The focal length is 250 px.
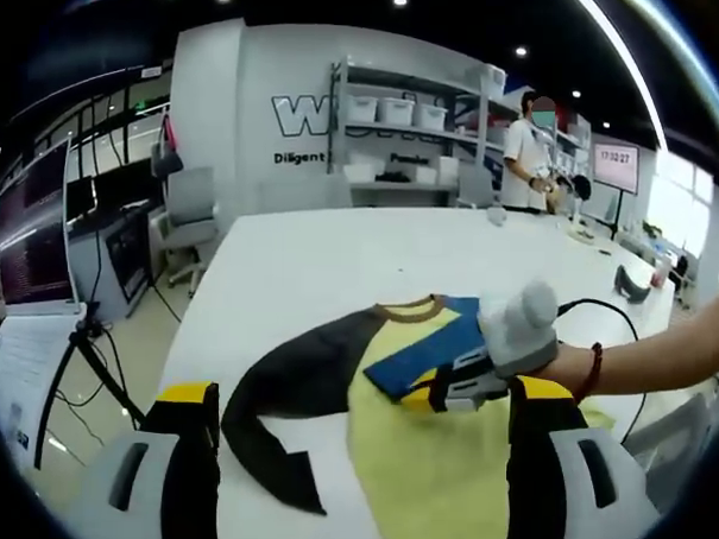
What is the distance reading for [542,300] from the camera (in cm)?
15.6

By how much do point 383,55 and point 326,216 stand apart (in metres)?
2.547

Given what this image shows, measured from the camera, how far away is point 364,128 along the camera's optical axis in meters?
2.364

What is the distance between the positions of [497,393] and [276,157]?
2708 mm

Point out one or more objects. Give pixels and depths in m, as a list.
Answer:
- white table (317, 254): 0.666 m
- blue panel (418, 349): 0.363 m

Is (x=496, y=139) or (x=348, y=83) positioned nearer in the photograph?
(x=348, y=83)

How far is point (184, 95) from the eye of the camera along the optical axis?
152.9 centimetres

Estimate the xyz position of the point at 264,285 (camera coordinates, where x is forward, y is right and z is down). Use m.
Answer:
(0.516, -0.205, 0.034)

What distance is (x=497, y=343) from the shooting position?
7.26 inches

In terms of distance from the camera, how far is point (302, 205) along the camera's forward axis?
1.133m

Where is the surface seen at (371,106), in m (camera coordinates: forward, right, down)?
(1.902, 0.106, -1.449)

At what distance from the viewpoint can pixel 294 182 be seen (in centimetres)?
110.0

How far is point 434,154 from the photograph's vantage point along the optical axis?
9.398 ft

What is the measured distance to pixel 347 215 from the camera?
101.5 centimetres

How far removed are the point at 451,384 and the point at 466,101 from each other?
11.342 feet

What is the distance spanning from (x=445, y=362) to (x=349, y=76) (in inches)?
103.88

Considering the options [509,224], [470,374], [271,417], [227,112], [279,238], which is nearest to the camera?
[470,374]

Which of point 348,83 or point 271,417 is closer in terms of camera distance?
point 271,417
